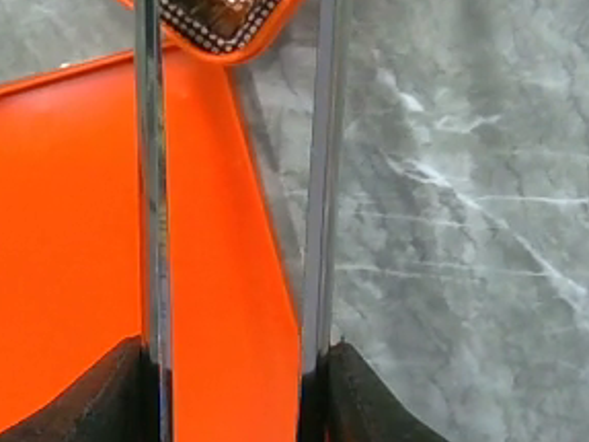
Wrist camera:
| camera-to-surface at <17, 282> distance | 278 mm |
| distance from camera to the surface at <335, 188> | 263 mm |
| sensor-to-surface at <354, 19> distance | 250 mm |
